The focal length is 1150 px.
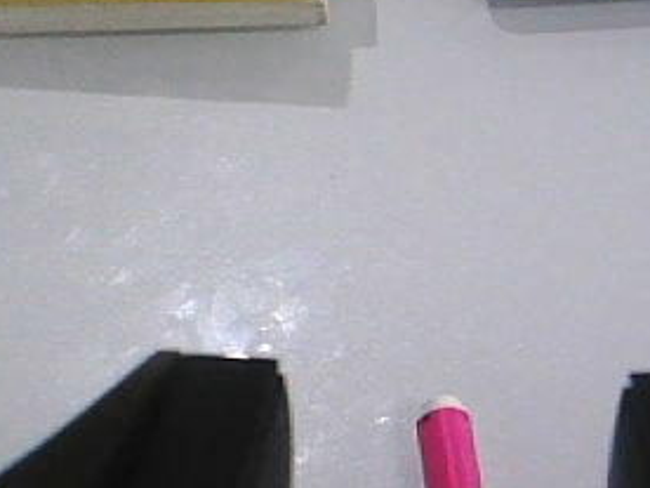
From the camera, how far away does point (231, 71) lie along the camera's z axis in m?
0.422

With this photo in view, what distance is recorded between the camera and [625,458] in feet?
0.349

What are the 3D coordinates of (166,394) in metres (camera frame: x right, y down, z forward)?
(-0.015, 0.014, 0.113)

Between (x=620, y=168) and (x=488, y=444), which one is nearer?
(x=488, y=444)

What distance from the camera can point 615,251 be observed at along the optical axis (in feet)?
1.214

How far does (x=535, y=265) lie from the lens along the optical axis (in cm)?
36.8

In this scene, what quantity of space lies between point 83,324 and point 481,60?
0.550 feet

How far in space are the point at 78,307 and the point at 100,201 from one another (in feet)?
0.132

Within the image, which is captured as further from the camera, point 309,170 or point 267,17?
point 267,17

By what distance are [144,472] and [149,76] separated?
1.094 ft

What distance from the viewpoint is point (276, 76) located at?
42.0 centimetres

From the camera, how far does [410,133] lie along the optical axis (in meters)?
0.402

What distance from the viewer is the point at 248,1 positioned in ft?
1.372

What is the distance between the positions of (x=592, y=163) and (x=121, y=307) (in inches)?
6.38

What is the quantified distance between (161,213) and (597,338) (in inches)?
5.79

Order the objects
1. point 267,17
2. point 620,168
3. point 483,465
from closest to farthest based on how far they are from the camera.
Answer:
point 483,465 < point 620,168 < point 267,17

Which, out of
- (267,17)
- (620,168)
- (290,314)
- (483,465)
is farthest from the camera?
(267,17)

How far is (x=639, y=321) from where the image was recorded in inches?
13.96

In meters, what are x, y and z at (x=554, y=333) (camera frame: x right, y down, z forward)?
(0.071, 0.028, 0.354)

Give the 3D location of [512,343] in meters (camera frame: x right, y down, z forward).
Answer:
(0.057, 0.031, 0.353)

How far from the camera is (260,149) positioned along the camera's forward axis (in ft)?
1.317

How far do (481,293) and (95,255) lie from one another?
0.123 meters

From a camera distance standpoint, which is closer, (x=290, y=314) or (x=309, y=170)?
(x=290, y=314)
